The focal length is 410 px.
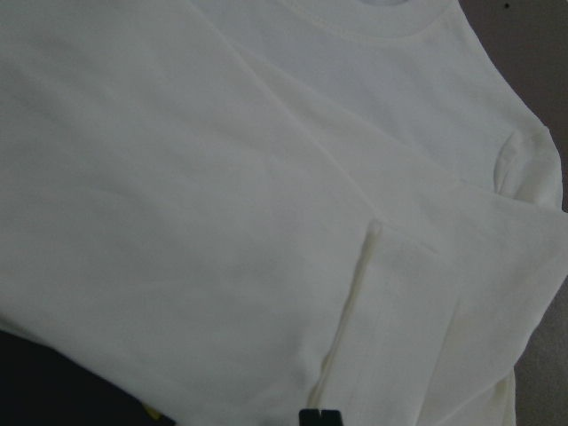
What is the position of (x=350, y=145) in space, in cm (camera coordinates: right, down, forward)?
(3.3, -3.4, 21.0)

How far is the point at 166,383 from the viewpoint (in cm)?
14.4

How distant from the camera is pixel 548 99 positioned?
32.6 cm

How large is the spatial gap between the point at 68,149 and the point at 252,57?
0.301 feet

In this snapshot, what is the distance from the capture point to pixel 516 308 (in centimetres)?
22.3

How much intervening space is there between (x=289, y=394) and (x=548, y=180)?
0.756 ft

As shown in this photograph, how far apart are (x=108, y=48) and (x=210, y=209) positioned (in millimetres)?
72

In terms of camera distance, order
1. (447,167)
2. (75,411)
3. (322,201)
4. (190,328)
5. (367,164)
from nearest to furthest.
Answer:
(75,411) < (190,328) < (322,201) < (367,164) < (447,167)

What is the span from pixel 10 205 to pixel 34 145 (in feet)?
0.071

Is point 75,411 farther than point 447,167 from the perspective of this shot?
No

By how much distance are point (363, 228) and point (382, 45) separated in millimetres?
112

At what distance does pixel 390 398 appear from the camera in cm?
17.9

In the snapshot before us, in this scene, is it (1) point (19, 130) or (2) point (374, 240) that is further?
(2) point (374, 240)

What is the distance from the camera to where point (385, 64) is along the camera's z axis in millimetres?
237

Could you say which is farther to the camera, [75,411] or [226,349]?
[226,349]

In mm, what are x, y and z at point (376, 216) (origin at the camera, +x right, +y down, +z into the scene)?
(47, 2, 208)

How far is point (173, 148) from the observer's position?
16.1cm

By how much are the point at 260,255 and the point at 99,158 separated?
72 mm

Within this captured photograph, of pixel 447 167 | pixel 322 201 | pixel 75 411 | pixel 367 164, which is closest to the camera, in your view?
pixel 75 411

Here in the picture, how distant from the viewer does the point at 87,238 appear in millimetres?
140

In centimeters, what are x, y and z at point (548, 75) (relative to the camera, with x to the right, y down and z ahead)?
(21.4, -11.0, 33.2)

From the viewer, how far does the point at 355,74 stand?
0.731ft

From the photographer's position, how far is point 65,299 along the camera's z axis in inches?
5.24
